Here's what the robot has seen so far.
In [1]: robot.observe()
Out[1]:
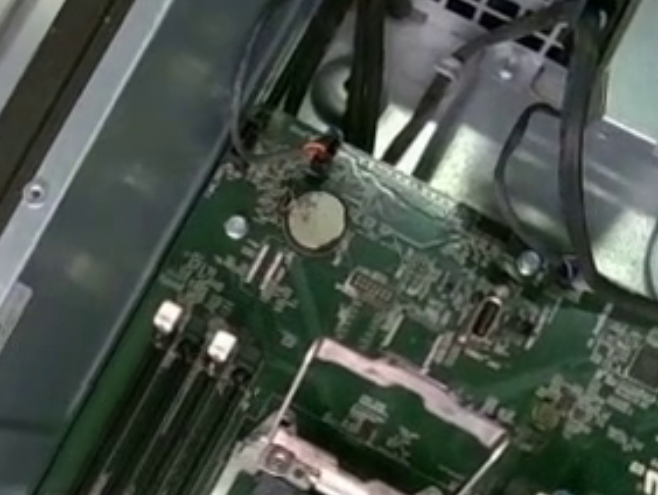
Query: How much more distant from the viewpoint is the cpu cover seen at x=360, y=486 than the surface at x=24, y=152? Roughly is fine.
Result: 125 mm.
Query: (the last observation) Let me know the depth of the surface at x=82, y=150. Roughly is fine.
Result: 175 mm.
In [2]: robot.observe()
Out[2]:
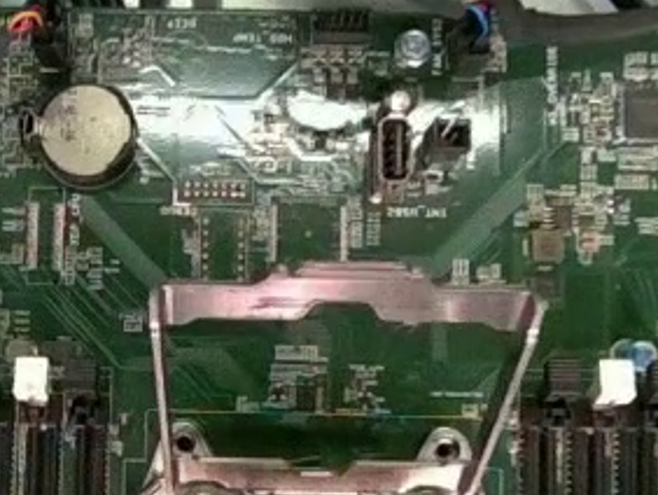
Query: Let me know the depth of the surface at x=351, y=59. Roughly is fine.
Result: 213 mm.
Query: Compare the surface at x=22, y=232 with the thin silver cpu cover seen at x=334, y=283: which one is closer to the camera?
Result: The thin silver cpu cover seen at x=334, y=283.
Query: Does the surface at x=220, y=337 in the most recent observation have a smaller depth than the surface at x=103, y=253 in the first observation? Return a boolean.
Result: True
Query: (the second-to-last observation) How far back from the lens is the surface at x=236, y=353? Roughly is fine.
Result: 311 mm.
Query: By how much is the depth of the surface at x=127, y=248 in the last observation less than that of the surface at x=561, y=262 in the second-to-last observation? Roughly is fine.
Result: 110 mm.
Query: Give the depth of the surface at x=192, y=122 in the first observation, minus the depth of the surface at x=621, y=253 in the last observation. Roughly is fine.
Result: 71 mm.
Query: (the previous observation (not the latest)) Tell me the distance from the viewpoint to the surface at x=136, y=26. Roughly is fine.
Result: 180 mm.
